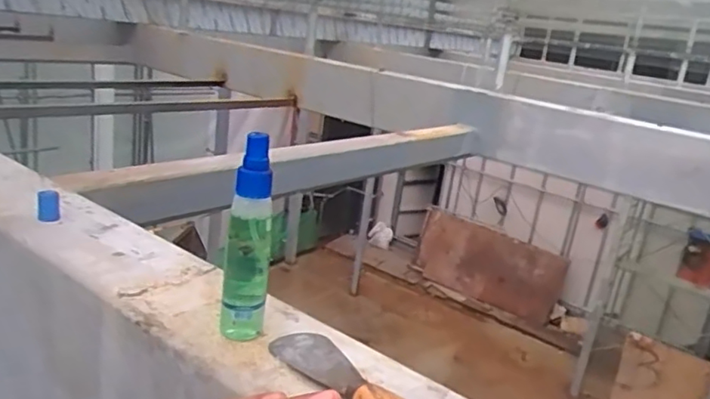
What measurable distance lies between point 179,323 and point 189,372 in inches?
1.63

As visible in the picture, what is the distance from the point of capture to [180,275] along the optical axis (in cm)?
46.5

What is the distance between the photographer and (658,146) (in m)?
1.888

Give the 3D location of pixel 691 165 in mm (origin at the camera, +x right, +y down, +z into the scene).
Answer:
(1047, -107, 1827)

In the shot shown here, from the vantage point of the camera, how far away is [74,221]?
0.541 metres

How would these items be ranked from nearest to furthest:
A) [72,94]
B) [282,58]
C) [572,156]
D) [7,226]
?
[7,226] → [572,156] → [72,94] → [282,58]

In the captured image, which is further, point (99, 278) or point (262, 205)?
point (99, 278)

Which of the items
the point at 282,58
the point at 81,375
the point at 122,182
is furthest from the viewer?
the point at 282,58

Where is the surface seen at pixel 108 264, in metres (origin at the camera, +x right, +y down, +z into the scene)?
(-0.196, 0.051, 0.467)

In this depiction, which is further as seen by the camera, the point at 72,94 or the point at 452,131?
the point at 72,94

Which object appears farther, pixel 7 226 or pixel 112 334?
pixel 7 226

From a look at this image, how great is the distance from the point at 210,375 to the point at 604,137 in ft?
6.259

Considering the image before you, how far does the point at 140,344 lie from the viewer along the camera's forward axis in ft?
1.315

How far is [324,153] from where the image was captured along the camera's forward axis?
1.629 metres

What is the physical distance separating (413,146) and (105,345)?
1.509 metres

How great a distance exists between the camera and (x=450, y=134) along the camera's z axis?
7.052 ft

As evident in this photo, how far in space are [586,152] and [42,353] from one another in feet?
6.218

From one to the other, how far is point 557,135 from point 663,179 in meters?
0.367

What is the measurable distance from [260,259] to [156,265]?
0.135 meters

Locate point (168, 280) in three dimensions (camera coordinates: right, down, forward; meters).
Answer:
(-0.144, 0.063, 0.454)

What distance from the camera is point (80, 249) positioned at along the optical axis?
1.582 ft

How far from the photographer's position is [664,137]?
1857 millimetres

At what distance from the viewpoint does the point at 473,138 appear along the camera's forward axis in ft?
7.060
